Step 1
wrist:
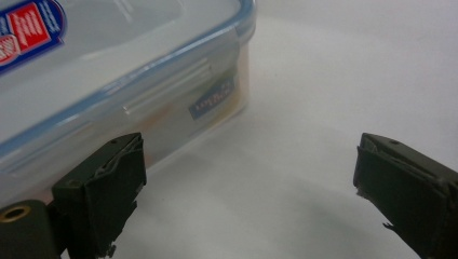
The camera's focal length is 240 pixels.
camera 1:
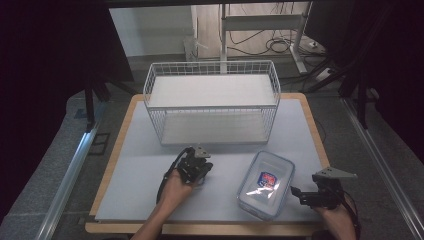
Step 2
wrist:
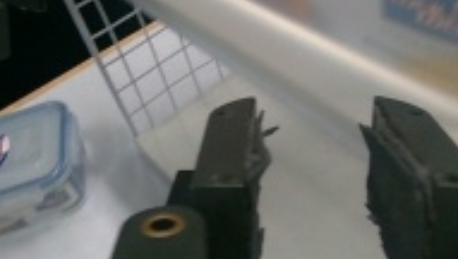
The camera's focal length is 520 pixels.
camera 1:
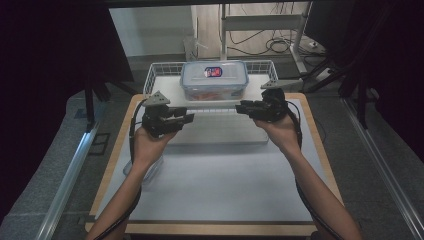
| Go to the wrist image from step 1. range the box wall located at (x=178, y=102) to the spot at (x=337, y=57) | 121 mm. |
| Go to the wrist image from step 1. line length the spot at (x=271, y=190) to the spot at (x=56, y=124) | 104 mm. |
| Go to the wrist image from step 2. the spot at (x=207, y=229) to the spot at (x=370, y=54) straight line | 118 mm. |
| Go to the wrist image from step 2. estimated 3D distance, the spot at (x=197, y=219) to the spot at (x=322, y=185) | 306 mm. |
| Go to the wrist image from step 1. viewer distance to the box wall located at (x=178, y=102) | 117 mm. |
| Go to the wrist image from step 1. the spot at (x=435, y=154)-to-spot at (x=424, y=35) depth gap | 42 mm. |
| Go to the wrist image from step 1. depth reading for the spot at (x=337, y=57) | 168 mm. |
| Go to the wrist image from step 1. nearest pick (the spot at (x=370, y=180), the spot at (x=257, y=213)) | The spot at (x=370, y=180). |
